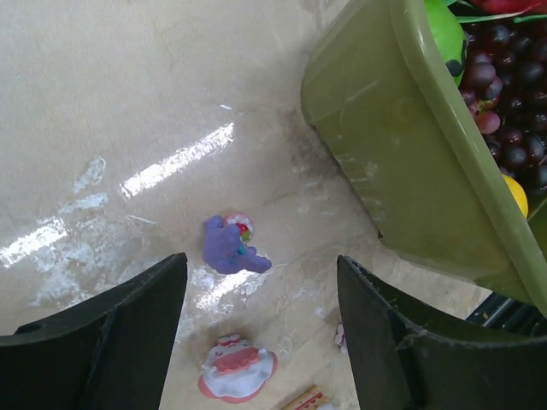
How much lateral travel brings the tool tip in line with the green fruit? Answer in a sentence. The left/right gap between the gripper fingers and the green fruit measures 0.107m right.
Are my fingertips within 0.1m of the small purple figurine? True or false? True
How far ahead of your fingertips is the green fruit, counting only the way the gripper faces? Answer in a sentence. Measured along the approach axis, the fingertips are short of the green fruit by 0.119m.
